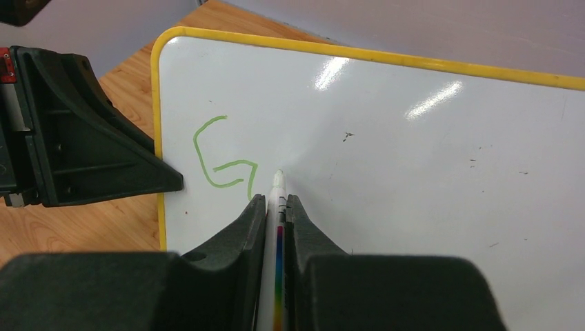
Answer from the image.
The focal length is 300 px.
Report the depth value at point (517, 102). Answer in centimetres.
15.3 centimetres
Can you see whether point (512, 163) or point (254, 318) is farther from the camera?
point (512, 163)
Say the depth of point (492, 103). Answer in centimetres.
15.6 centimetres
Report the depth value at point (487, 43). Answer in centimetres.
42.1 centimetres
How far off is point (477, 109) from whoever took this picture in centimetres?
15.9 centimetres
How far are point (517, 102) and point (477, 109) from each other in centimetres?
1.9 centimetres
